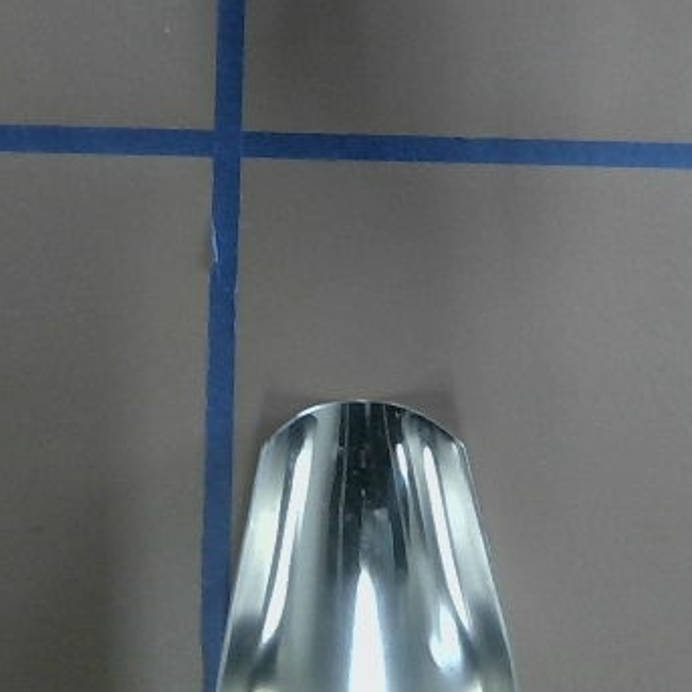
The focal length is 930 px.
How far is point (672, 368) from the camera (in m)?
0.360
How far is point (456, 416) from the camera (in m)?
0.349
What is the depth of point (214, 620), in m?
0.335
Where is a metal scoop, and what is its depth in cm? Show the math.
Location: (356, 584)
Endpoints: (239, 571), (491, 571)
Span in the image = 491 - 239 = 252 px
Physical span ≈ 8.9 cm
Distance = focal length × physical span / span in the image = 930 × 8.9 / 252 = 32.8 cm
